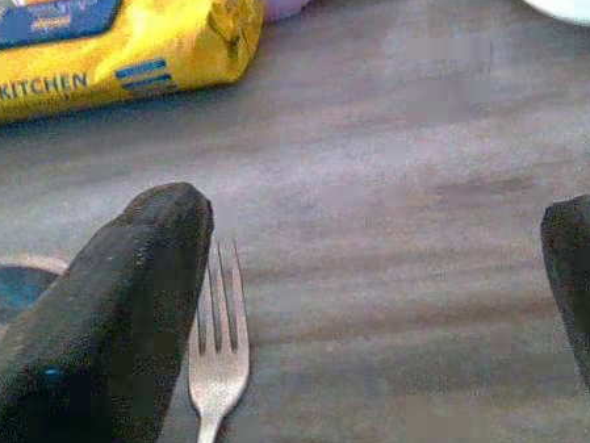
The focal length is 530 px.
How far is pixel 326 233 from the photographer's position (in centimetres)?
24.1

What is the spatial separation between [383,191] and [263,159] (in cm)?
7.5

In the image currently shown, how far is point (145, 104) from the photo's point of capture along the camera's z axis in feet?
1.228

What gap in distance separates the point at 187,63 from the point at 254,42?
5.8 cm

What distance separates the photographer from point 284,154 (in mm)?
295

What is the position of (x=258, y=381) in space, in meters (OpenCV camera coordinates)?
(-0.013, 0.056, 0.192)

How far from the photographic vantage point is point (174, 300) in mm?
82

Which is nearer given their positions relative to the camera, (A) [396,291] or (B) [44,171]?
(A) [396,291]

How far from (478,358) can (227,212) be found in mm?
139

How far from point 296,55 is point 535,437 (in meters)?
0.304

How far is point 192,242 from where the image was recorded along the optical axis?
0.091m

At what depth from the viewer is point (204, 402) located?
0.608ft

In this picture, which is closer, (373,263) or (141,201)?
(141,201)

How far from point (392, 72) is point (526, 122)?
3.98 inches

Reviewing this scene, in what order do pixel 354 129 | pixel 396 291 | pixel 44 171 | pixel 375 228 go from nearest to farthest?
pixel 396 291 → pixel 375 228 → pixel 354 129 → pixel 44 171

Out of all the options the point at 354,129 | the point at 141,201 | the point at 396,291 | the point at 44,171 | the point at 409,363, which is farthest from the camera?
the point at 44,171

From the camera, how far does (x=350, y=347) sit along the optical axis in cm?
19.5

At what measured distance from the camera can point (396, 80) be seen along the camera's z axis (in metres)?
0.331

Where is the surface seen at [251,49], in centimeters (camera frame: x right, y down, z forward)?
(-2.9, -11.8, 35.7)

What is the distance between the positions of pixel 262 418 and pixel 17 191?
224mm

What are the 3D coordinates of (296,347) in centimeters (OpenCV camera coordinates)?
(0.1, 4.6, 20.0)

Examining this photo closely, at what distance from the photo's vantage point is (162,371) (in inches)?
3.07

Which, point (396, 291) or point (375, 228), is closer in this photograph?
point (396, 291)
